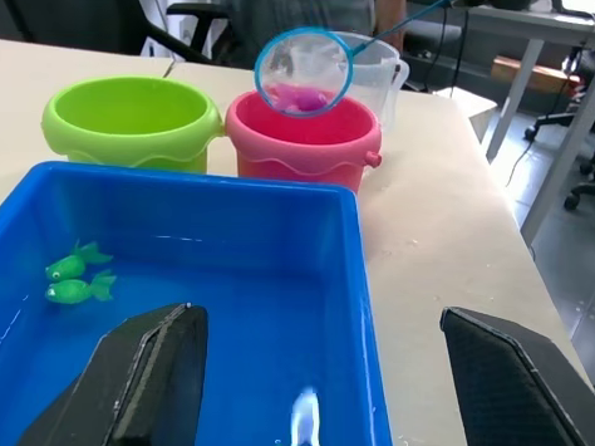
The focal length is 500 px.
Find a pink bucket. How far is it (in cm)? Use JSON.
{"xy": [325, 148], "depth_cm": 35.2}
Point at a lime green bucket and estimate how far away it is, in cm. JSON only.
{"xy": [163, 136], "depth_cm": 33.3}
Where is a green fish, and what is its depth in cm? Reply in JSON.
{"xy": [70, 266], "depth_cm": 29.6}
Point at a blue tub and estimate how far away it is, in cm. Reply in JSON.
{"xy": [308, 304], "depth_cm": 31.9}
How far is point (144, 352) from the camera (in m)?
0.070
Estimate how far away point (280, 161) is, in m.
0.352
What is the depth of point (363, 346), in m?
0.209
